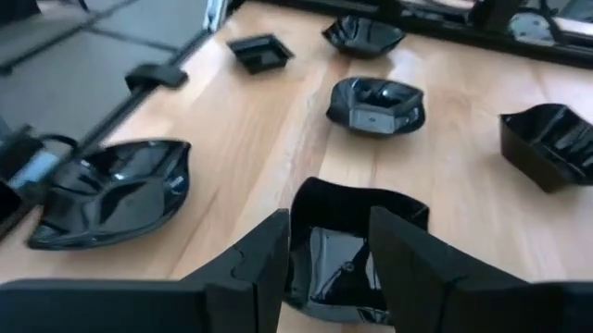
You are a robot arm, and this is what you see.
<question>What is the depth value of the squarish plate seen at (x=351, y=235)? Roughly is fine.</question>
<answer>Somewhere near 21 cm.</answer>
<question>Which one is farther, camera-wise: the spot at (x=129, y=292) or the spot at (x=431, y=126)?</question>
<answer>The spot at (x=431, y=126) sits farther back.</answer>
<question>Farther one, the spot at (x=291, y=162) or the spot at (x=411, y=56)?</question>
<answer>Probably the spot at (x=411, y=56).</answer>
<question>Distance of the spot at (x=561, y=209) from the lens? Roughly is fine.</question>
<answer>It's about 25 cm away.</answer>
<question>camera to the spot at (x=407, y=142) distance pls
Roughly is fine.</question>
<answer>About 28 cm from the camera.</answer>
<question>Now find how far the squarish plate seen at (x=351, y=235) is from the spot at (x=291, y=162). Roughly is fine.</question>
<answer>They're about 8 cm apart.</answer>
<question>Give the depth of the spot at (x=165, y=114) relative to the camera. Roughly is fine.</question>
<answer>Looks like 28 cm.</answer>
